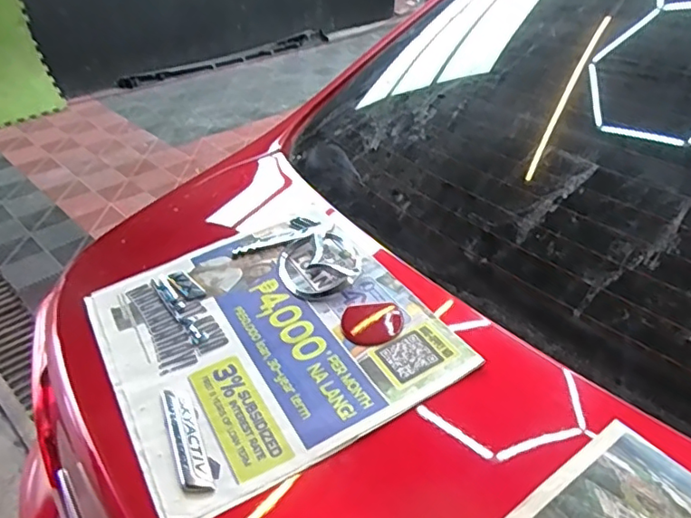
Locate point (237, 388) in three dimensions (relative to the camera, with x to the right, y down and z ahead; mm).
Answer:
(-95, 113, 499)

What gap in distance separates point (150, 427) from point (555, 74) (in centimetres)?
59.6

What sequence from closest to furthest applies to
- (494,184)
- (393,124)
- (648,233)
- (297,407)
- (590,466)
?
(590,466) → (297,407) → (648,233) → (494,184) → (393,124)

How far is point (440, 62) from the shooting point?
1399 millimetres

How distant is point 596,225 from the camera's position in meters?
0.557

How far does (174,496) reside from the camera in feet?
1.355

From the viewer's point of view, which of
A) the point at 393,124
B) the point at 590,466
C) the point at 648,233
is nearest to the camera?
the point at 590,466

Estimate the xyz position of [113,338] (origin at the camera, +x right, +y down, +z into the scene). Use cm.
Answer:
(-22.8, 7.8, 56.4)

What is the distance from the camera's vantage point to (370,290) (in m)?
0.581

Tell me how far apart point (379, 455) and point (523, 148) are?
1.285 feet

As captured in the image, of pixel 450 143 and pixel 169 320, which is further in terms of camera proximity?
pixel 450 143

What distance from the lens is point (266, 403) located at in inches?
18.99

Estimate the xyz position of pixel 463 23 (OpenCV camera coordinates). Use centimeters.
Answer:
(27.2, -54.9, 134.0)

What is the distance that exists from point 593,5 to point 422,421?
0.607 m

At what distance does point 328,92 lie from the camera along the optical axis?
2.967 ft

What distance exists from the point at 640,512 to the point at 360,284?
31.1 centimetres

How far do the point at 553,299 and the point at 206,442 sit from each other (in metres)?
0.334

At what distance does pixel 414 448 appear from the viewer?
436 millimetres

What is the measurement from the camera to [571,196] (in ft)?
1.922

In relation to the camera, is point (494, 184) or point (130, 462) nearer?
point (130, 462)

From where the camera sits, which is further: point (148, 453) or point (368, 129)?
point (368, 129)

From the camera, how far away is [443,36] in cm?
133.3

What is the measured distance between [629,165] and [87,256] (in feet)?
2.078
